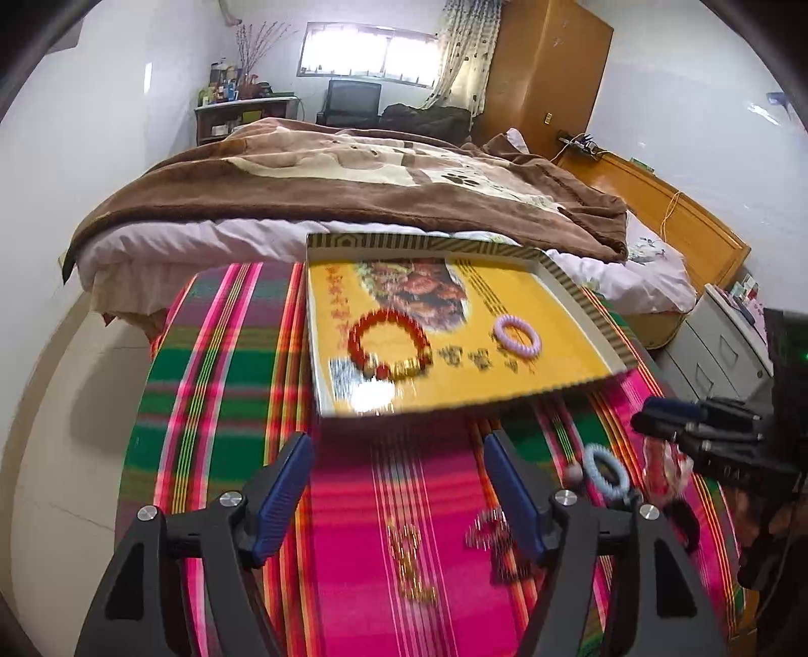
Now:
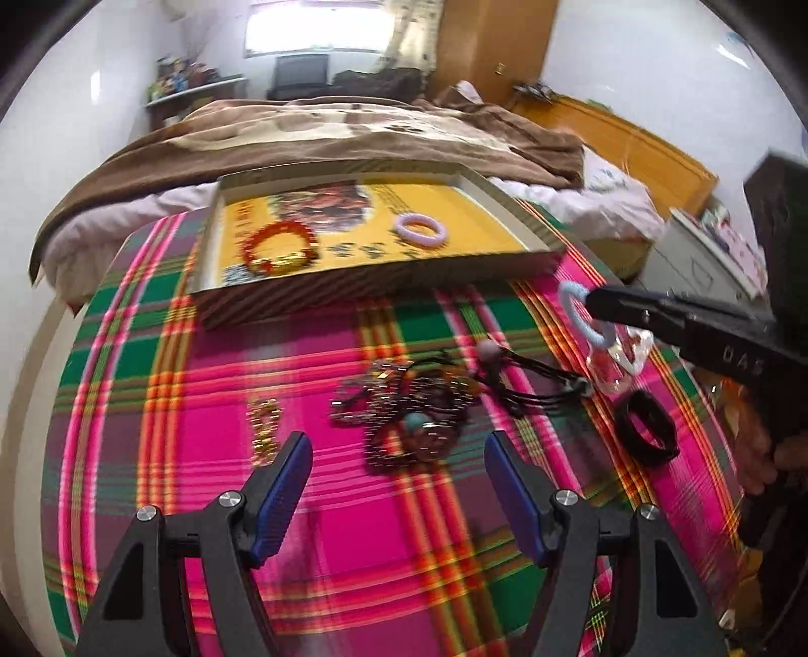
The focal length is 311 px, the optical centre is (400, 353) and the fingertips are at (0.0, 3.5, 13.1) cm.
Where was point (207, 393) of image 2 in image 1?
[337, 512]
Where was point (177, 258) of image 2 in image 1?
[264, 330]
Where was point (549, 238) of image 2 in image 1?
[622, 350]
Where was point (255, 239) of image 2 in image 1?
[359, 328]
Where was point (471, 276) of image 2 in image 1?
[563, 394]
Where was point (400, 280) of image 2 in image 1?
[515, 406]
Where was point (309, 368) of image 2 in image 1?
[437, 492]
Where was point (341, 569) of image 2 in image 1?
out of view
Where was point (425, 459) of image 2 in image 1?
[535, 572]
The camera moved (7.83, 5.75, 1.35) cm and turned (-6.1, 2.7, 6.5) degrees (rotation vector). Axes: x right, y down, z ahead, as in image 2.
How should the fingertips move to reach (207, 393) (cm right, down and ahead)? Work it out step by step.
Match in image 1: (337, 512)
Lens distortion: too large to triangulate
Depth by eye ≈ 15.5 cm
Right of the camera ≈ -11.2 cm
Down from the camera ≈ 2.3 cm
From the fingertips = (right, down, depth) - fingertips = (-11.2, 2.3, 15.5) - (0.0, 3.5, 13.1) = (-11.2, -1.2, 2.4) cm
Would closing now pinch that exact spot? no
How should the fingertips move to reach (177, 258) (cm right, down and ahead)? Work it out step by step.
Match in image 1: (264, 330)
Lens distortion: too large to triangulate
Depth by eye ≈ 22.7 cm
Right of the camera ≈ -21.1 cm
Down from the camera ≈ -9.0 cm
From the fingertips = (right, down, depth) - fingertips = (-21.1, -9.0, 22.7) - (0.0, 3.5, 13.1) = (-21.1, -12.5, 9.6) cm
Would closing now pinch that exact spot? no
